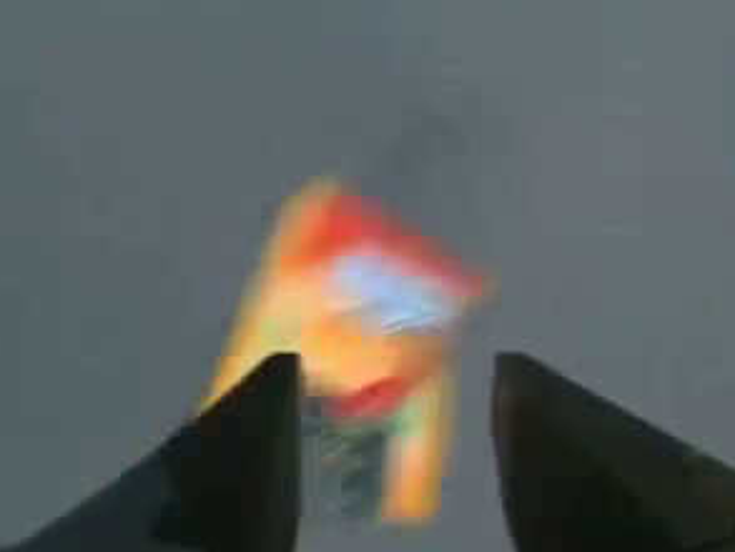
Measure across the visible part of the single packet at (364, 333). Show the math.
Actual size ≈ 7.0 cm
Endpoints: (316, 467), (405, 225)
Apparent size = √((405 - 316)² + (467 - 225)²) = 258 px
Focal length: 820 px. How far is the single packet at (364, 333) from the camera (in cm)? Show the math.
Distance from the camera = focal length × actual size / apparent size = 820 × 7.0 / 258 = 22.2 cm
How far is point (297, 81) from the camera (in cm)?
21.2
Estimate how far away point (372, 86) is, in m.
0.221
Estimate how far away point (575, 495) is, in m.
0.078
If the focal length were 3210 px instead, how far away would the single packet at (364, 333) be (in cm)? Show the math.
Distance from the camera = focal length × actual size / apparent size = 3210 × 7.0 / 258 = 87.1 cm
